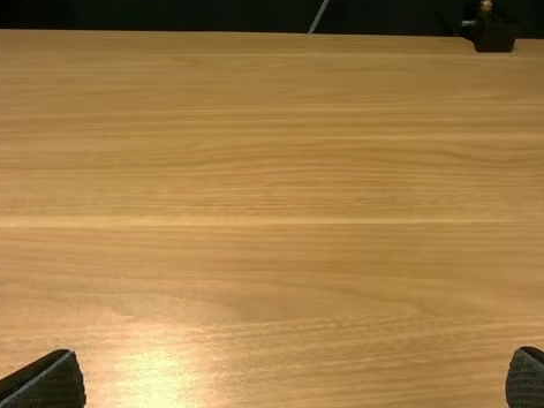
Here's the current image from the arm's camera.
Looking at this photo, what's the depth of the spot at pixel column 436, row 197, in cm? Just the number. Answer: 33.3
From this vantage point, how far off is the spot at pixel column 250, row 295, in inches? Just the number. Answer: 10.4
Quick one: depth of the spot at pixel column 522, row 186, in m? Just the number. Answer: 0.344
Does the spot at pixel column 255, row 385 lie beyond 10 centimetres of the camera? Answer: Yes
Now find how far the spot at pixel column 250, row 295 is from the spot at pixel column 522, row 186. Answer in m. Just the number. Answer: 0.234
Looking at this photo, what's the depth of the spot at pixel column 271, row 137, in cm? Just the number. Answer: 39.4
